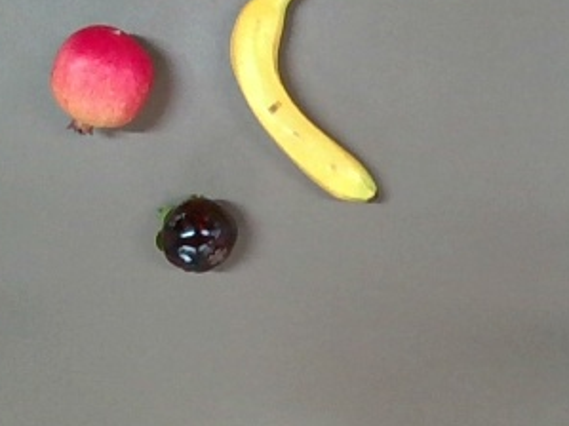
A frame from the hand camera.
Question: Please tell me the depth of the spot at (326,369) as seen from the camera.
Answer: 25.2 in

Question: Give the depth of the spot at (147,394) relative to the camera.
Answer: 26.5 in

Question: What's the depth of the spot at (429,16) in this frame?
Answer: 23.1 in

